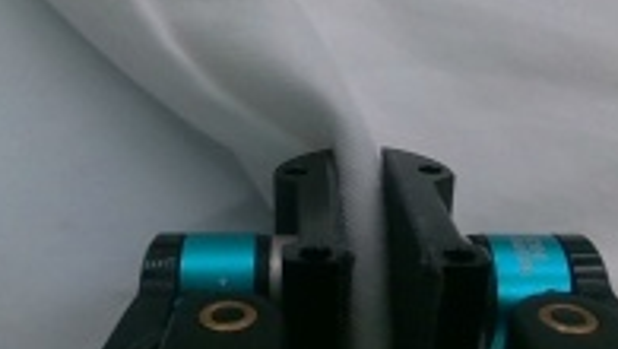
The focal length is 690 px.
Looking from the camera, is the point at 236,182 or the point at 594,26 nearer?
the point at 236,182

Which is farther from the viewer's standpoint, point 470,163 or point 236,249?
point 470,163

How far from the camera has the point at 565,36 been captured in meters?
0.129

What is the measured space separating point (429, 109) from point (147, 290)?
0.058 metres

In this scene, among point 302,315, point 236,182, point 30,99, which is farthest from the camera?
point 30,99

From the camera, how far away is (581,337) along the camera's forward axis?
71 mm

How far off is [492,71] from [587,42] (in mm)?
20

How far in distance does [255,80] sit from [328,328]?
4.1cm

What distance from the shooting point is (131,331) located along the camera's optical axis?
78 mm

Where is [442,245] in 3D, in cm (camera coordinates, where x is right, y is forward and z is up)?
(1.6, 8.2, -0.9)

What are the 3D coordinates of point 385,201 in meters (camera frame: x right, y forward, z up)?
(0.011, 0.100, -0.004)

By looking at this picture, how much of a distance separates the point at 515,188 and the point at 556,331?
3.7 centimetres

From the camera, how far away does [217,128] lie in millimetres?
106

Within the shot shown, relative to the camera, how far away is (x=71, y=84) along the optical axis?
12.2 cm

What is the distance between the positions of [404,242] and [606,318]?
26mm

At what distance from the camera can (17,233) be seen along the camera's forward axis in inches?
4.30

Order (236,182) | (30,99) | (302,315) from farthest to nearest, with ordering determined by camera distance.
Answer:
1. (30,99)
2. (236,182)
3. (302,315)

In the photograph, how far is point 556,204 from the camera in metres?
0.104

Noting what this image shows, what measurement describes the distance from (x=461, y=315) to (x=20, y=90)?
0.293 ft

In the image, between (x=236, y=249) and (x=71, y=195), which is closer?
(x=236, y=249)

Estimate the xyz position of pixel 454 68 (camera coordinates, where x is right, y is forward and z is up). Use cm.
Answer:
(2.6, 12.4, 1.9)

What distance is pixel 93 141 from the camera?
0.120m

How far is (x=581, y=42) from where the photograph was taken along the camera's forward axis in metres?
0.128
